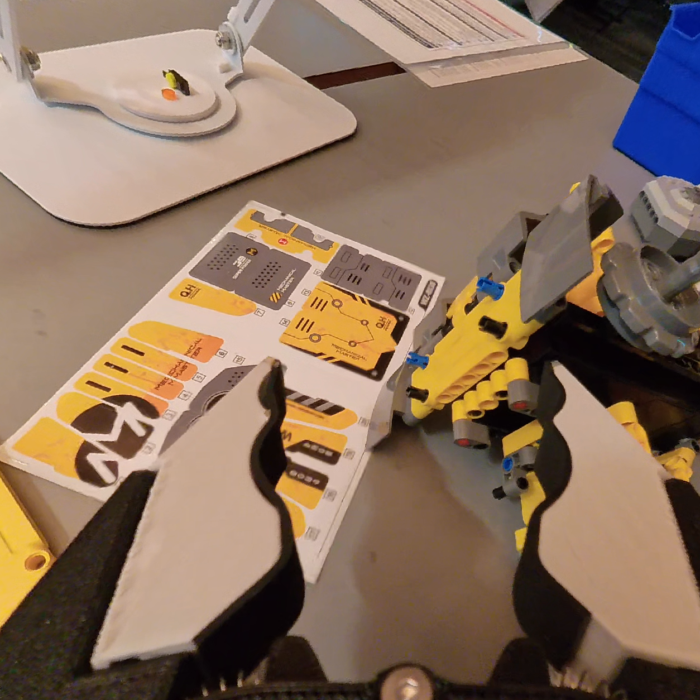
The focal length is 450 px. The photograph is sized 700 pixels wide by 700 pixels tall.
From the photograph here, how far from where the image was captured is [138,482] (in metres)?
0.091

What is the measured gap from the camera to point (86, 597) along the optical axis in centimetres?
6.8

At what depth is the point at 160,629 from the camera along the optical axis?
62mm

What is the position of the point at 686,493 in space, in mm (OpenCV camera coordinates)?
(64, 27, 74)

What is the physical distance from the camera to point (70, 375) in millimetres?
210

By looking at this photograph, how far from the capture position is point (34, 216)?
0.269 meters

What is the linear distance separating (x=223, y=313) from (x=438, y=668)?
0.187m

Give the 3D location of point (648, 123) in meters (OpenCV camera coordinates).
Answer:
(0.269, -0.197, 0.396)

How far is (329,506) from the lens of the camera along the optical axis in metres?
0.181

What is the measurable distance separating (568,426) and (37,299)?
238mm

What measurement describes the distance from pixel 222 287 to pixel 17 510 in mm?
133

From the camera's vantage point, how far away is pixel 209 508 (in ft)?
0.271

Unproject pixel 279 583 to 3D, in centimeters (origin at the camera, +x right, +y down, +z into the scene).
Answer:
(-1.1, 3.7, 6.7)

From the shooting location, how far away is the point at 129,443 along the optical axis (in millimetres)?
192

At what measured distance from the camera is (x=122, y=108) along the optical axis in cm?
32.7
